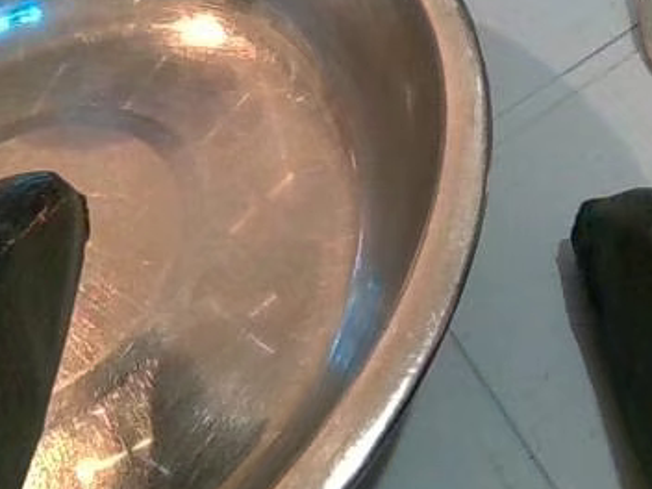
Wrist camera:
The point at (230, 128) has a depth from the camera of 14.2cm.
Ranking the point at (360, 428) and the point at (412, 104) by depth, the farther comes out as the point at (412, 104).
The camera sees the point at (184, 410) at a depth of 11.1cm.
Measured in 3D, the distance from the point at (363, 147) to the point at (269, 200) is 1.9cm.
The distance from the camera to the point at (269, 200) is 13.0cm.
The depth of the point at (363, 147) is 12.4cm.
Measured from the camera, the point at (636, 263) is 9.0cm away.
